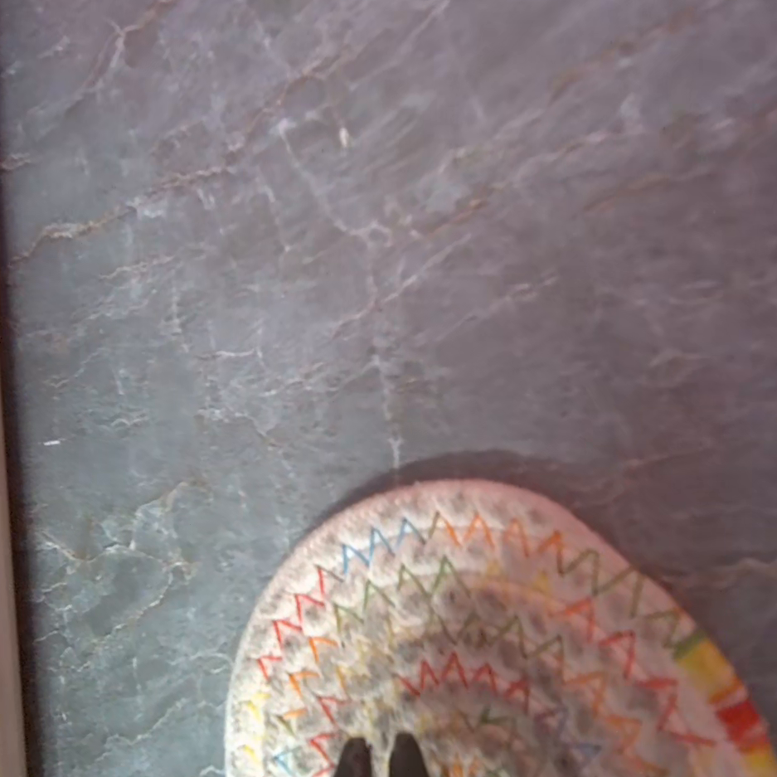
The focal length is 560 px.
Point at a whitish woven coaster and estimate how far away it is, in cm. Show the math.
Location: (532, 660)
Endpoints: (225, 723), (764, 723)
Size in the image = 764 - 225 = 539 px
Actual size ≈ 10.3 cm
Distance = focal length * actual size / size in the image = 560 * 10.3 / 539 = 10.7 cm
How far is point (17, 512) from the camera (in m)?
0.166
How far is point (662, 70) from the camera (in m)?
0.102
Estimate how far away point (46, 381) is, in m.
0.164
